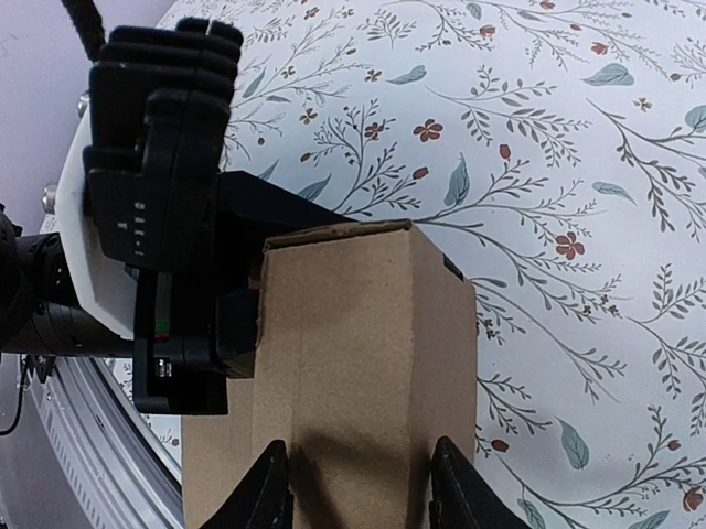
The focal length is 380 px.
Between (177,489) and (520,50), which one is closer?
(520,50)

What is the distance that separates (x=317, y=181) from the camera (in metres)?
0.236

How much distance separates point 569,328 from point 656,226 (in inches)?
2.75

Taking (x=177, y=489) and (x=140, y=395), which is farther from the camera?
(x=177, y=489)

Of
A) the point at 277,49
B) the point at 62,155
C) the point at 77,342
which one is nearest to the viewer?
the point at 77,342

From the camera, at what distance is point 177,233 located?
0.065 meters

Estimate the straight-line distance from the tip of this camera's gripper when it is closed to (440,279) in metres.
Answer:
0.058

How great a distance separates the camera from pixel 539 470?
13.9 cm

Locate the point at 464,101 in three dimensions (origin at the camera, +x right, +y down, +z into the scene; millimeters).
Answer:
(67, -97, 207)

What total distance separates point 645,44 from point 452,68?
5.34 inches

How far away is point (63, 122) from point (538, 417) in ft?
2.372

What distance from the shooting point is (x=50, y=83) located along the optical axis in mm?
423

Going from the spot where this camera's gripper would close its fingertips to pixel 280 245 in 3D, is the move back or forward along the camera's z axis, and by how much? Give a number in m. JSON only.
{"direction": "forward", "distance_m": 0.024}

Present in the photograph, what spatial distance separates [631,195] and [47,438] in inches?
23.21

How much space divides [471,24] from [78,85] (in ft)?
1.994

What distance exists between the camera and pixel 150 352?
102 millimetres

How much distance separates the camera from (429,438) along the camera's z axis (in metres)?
0.093

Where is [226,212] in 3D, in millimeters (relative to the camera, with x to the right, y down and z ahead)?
(-43, -17, 120)

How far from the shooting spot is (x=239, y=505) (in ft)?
0.202

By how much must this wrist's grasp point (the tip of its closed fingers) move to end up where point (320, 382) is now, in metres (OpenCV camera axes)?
(-0.010, -0.020, 0.003)

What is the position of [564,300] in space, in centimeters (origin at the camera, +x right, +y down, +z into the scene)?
(9.8, 1.8, 15.7)

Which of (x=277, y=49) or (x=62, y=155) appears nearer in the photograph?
(x=277, y=49)

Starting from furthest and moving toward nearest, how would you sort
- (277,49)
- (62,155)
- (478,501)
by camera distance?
(62,155) → (277,49) → (478,501)

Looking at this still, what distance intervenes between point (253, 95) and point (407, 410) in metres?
0.292

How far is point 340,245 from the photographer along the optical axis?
0.106 metres

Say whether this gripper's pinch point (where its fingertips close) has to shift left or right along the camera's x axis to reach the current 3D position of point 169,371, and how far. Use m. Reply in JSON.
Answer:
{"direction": "left", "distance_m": 0.059}

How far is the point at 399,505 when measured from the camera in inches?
3.09
